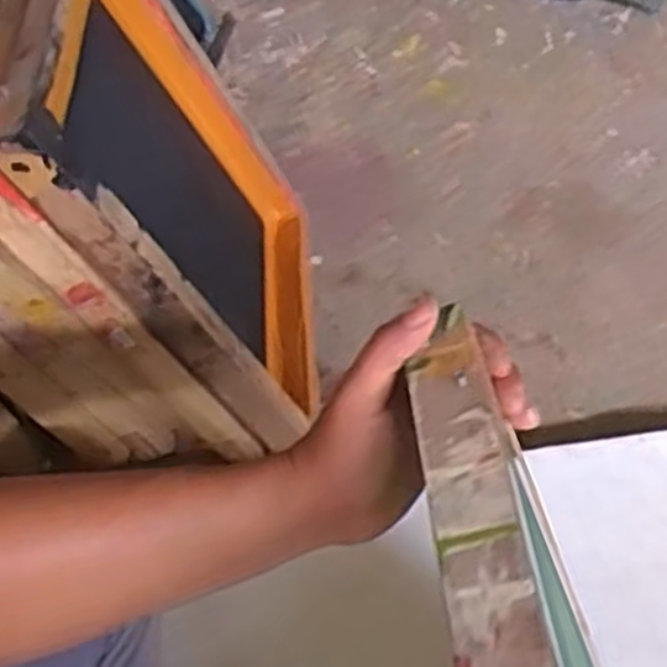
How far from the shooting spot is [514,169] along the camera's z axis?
48.08 inches

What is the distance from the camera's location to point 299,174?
1.189m

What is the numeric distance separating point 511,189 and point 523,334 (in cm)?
23.4

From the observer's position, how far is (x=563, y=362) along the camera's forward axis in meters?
1.040

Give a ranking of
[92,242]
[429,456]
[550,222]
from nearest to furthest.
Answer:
[429,456] < [92,242] < [550,222]

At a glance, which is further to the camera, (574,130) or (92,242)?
(574,130)

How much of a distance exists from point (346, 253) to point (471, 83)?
40.9 centimetres

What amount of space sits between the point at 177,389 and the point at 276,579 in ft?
0.681

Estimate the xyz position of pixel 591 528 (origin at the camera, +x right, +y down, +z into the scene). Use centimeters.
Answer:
(23.6, 17.8, 87.5)

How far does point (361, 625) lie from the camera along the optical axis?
0.852m

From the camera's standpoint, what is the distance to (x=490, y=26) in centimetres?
145.1

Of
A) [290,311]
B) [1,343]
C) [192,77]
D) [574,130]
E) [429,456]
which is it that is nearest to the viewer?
[429,456]

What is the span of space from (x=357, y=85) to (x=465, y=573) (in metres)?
1.039

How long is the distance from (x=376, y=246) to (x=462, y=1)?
0.579 metres

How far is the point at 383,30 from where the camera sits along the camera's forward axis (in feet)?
4.630

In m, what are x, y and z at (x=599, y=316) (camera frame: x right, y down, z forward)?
(0.303, -0.020, 1.073)

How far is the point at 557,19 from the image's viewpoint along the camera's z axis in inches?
58.17

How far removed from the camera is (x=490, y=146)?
1.248 metres

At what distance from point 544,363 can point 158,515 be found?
0.657 meters

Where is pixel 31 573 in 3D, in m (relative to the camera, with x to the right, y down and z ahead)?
(-0.148, 0.117, 0.454)

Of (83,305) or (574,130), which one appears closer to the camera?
(83,305)

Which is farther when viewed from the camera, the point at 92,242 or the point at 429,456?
the point at 92,242

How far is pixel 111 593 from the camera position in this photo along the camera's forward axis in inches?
18.42
